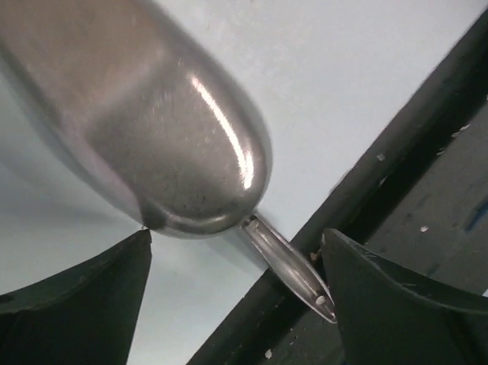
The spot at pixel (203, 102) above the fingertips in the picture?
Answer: Yes.
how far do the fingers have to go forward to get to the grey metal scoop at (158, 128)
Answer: 1.3 centimeters in the pointing direction.
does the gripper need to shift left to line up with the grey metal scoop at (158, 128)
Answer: yes
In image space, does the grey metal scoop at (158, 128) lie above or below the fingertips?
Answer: In the image, the grey metal scoop at (158, 128) is above the fingertips.
